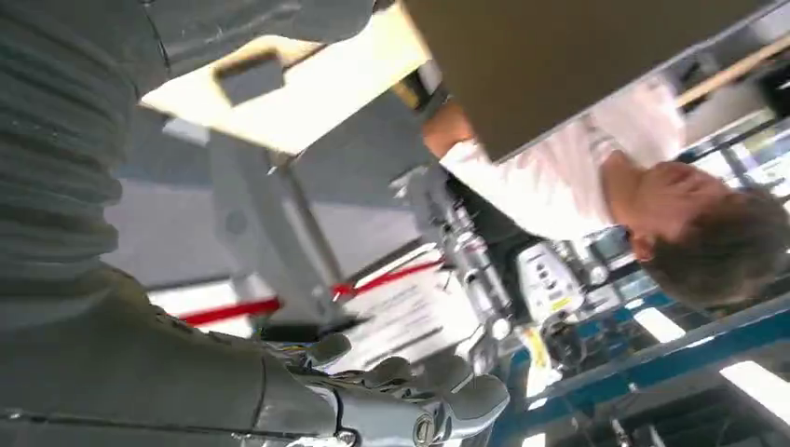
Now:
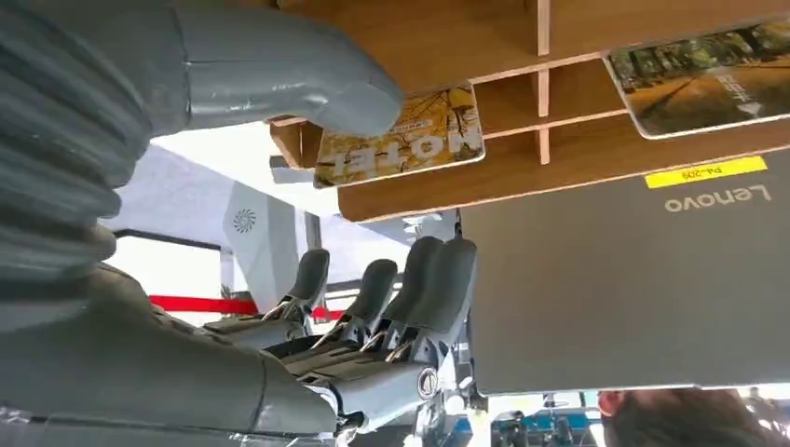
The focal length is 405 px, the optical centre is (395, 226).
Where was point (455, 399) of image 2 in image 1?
[499, 324]
